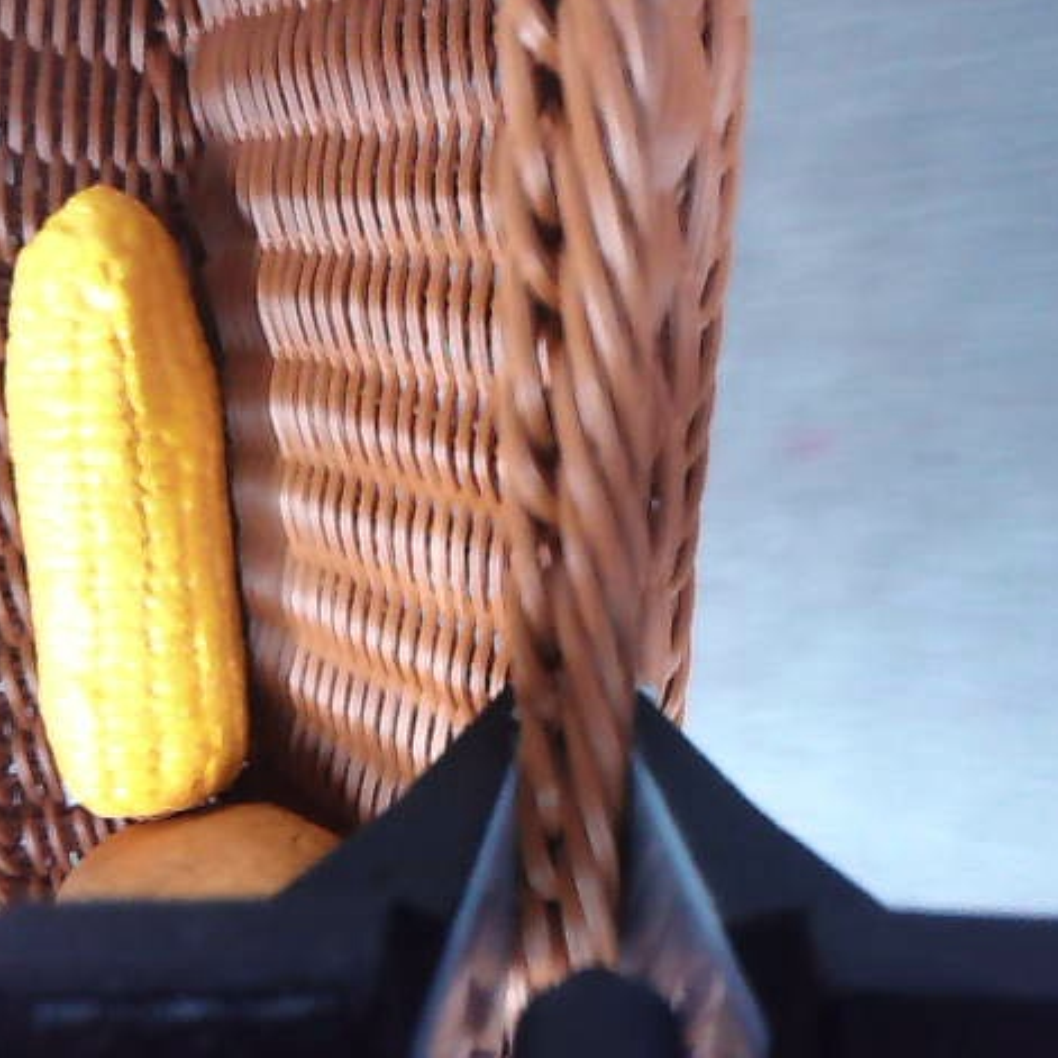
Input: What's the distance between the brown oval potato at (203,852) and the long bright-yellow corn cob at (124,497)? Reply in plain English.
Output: It's about 7.6cm.
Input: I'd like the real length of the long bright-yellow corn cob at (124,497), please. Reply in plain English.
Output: It comes to about 13.4cm.
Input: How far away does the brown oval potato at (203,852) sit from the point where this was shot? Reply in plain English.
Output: Estimated at 21.5cm.
